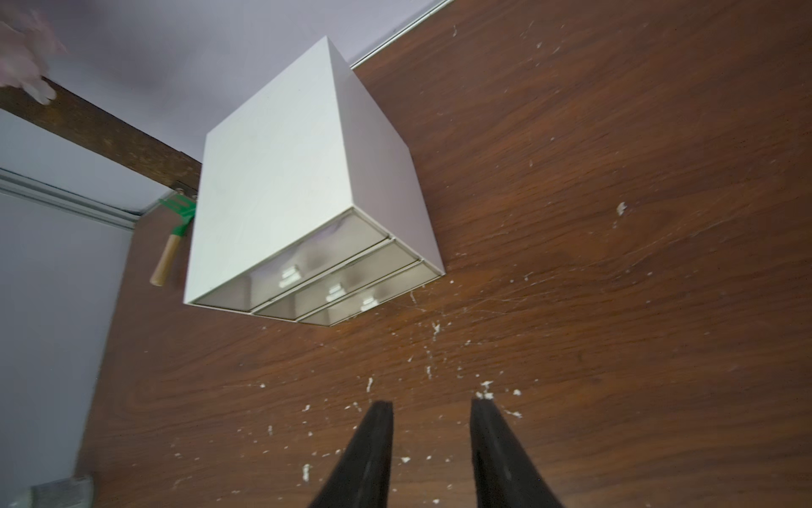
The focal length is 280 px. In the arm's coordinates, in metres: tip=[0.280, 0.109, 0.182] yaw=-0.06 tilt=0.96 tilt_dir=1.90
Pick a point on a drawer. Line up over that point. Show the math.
Drawer: at (387, 258)
Going straight down, the gripper lands at: (518, 397)
Offset right in the image ≈ -0.075 m
Offset up in the image ≈ 0.098 m
Image right, in the arm's axes = (cos(yaw), sin(yaw)) = (cos(-0.06), sin(-0.06)) = (0.998, -0.060)
Image up, in the arm's axes = (-sin(yaw), cos(yaw)) = (0.060, 0.998)
Move = offset right · image right + offset up · image up = -0.075 · (0.998, -0.060) + 0.098 · (0.060, 0.998) = (-0.069, 0.102) m
Target = tip + move = (0.280, 0.109) + (-0.069, 0.102) = (0.211, 0.211) m
Distance to move = √((-0.069)² + 0.102²) = 0.123 m
Lined up before moving (within 0.02 m)? 0.123 ≥ 0.02, so no
